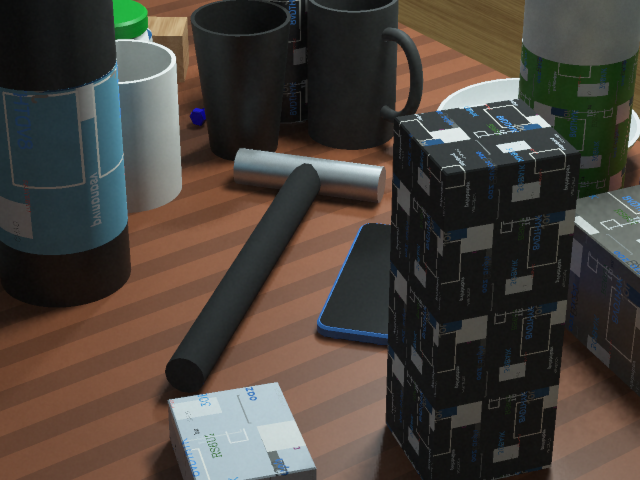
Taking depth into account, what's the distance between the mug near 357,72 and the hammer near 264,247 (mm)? 208
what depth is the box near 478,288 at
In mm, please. 794
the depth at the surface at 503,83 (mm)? 1244
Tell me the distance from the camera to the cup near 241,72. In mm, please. 1154
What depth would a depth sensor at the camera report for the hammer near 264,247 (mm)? 1039
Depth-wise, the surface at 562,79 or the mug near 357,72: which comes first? surface at 562,79
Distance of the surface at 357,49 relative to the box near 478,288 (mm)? 421
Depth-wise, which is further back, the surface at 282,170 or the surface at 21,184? surface at 282,170
